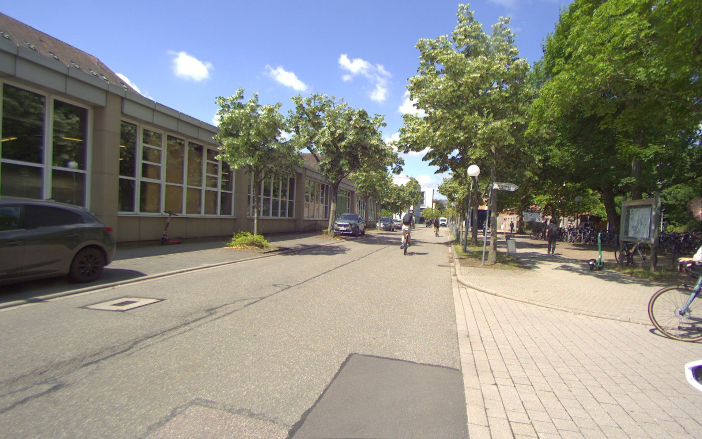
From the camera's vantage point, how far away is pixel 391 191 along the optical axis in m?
47.4

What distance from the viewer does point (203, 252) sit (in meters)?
10.7

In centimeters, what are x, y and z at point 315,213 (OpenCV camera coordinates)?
(-325, -72, 3040)

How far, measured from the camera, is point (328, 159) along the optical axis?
23100 mm

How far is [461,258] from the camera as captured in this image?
1194 centimetres

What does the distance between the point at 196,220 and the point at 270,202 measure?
23.1 ft

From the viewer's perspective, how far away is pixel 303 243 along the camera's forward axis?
632 inches

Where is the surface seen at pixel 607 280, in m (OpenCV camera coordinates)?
(6.00, 1.33, 8.51)

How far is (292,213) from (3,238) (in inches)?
789

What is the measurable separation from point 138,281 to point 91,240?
4.72 ft

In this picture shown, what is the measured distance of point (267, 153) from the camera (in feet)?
41.0

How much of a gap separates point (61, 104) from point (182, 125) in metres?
3.68

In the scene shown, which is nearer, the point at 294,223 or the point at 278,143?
the point at 278,143

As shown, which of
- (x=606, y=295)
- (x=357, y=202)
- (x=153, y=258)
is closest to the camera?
(x=606, y=295)

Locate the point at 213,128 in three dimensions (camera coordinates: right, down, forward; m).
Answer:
(-4.87, -3.12, 12.50)

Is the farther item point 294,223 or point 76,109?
point 294,223

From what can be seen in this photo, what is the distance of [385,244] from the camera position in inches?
675

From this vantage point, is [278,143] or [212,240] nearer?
[278,143]

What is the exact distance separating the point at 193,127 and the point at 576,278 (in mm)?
14232

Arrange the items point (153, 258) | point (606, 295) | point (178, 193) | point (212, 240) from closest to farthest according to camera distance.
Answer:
1. point (606, 295)
2. point (153, 258)
3. point (212, 240)
4. point (178, 193)

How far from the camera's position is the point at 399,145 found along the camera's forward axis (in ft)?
69.3

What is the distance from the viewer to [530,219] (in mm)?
60521

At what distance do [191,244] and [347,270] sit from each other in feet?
20.2
